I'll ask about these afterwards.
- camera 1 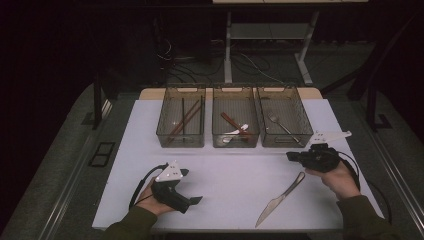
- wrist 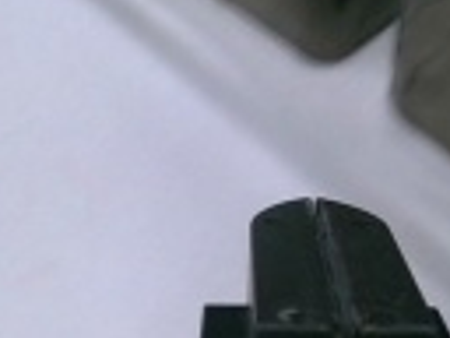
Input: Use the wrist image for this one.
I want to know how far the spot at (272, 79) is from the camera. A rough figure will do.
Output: Roughly 0.22 m from the viewpoint.
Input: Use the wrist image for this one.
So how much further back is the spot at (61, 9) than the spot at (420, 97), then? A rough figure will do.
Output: Something like 0.06 m.
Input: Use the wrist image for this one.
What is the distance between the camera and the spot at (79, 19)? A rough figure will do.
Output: It's roughly 0.25 m from the lens.
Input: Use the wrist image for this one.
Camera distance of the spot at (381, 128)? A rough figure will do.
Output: Depth: 0.21 m.
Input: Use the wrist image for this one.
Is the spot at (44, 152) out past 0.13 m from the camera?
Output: Yep
